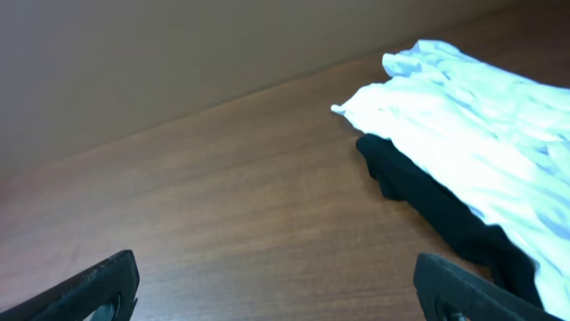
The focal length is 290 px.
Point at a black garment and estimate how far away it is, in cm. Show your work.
Location: (437, 205)
Opposite edges: (356, 145), (535, 285)
Apparent size = √((535 − 356)² + (285 − 145)²) = 227 px
Physical size ≈ 21.0 cm
Distance = focal length × physical size ÷ apparent size = 290 × 21.0 ÷ 227 = 26.8 cm
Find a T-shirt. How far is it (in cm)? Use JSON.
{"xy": [463, 116], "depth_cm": 34.0}
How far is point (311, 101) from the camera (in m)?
0.51
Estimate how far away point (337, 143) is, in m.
0.41
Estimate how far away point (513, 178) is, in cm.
26.0
